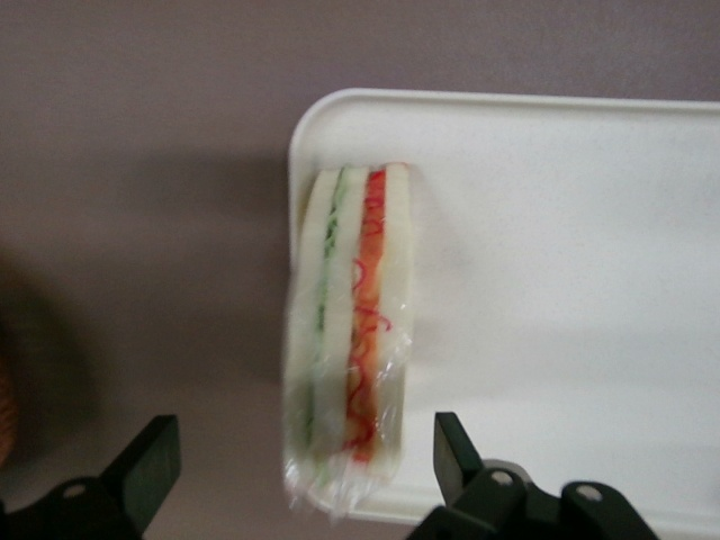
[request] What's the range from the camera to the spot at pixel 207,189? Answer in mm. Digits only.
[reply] 247
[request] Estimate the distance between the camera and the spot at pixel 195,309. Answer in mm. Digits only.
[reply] 273
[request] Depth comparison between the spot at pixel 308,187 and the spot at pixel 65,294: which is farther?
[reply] spot at pixel 65,294
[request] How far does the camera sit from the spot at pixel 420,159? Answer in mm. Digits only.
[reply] 227
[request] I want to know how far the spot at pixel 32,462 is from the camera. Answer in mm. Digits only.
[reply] 326
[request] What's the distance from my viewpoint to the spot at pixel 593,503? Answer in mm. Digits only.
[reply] 95
